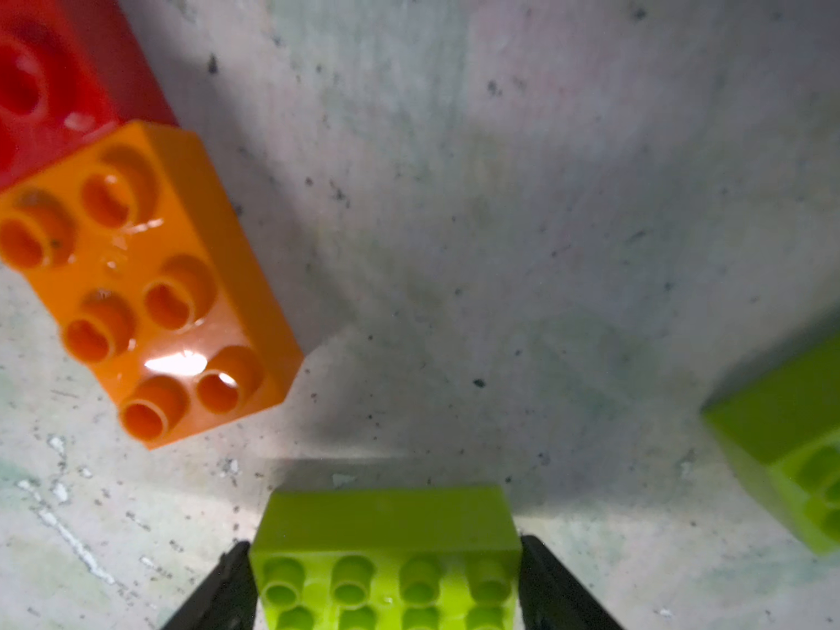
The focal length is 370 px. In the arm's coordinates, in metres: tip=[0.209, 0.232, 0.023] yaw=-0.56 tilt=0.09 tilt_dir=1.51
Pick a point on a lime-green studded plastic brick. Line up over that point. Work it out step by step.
Lime-green studded plastic brick: pixel (388, 550)
Where the gripper would land: (379, 553)
Error right in the image ≈ 0.003 m
Error up in the image ≈ 0.009 m
Image right, in the arm's axes = (cos(yaw), sin(yaw)) = (cos(-0.56), sin(-0.56)) = (0.847, -0.531)
Image up, in the arm's axes = (-sin(yaw), cos(yaw)) = (0.531, 0.847)
Move = error right × image right + error up × image up = 0.003 × (0.847, -0.531) + 0.009 × (0.531, 0.847) = (0.007, 0.006) m
Target = tip + move = (0.209, 0.232) + (0.007, 0.006) = (0.216, 0.238) m
Length of the move = √(0.007² + 0.006²) = 0.009 m
Lined up before the move (within 0.02 m)? 0.009 < 0.02, so yes
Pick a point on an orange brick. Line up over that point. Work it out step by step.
Orange brick: pixel (140, 287)
Where the gripper would land: (379, 553)
Error right in the image ≈ -0.041 m
Error up in the image ≈ 0.067 m
Image right, in the arm's axes = (cos(yaw), sin(yaw)) = (cos(-0.56), sin(-0.56)) = (0.847, -0.531)
Image up, in the arm's axes = (-sin(yaw), cos(yaw)) = (0.531, 0.847)
Move = error right × image right + error up × image up = -0.041 × (0.847, -0.531) + 0.067 × (0.531, 0.847) = (0.001, 0.079) m
Target = tip + move = (0.209, 0.232) + (0.001, 0.079) = (0.210, 0.311) m
Length of the move = √(0.001² + 0.079²) = 0.079 m
Lined up before the move (within 0.02 m)? 0.079 ≥ 0.02, so no
